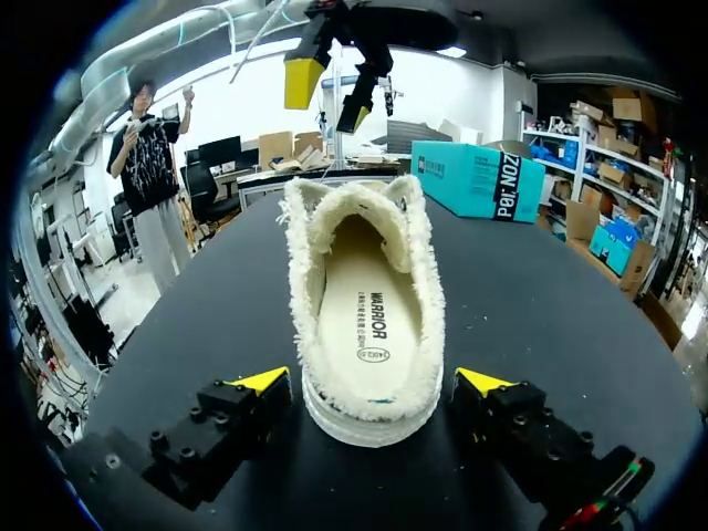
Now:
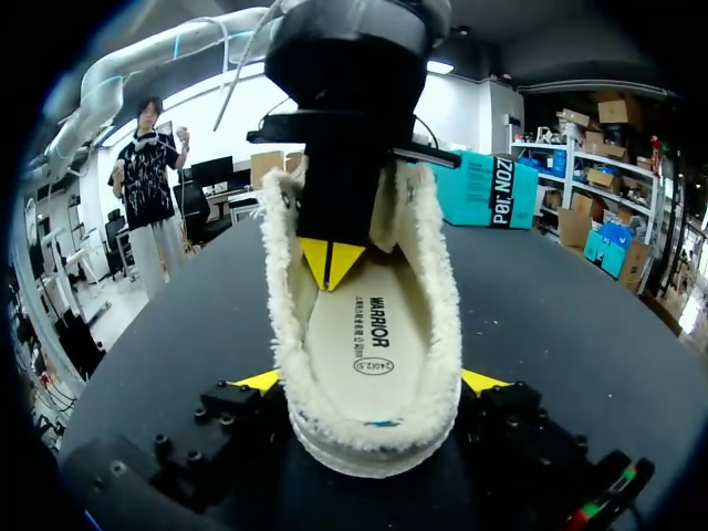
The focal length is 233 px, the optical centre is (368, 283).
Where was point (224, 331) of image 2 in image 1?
[242, 318]
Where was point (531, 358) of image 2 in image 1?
[514, 354]
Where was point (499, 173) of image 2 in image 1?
[505, 167]
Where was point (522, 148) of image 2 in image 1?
[534, 136]
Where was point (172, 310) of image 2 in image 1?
[190, 298]
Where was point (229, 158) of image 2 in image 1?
[237, 138]
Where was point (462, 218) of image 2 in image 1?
[467, 210]
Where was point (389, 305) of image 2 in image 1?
[387, 301]
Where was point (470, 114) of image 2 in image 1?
[482, 99]
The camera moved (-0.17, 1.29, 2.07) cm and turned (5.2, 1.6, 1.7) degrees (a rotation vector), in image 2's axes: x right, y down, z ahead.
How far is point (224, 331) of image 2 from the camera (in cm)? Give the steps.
In image 1: (242, 318)
Lens distortion: too large to triangulate
Estimated depth: about 15.1 cm
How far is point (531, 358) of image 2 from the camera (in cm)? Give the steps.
In image 1: (514, 354)
Lens distortion: too large to triangulate
Estimated depth: about 12.3 cm
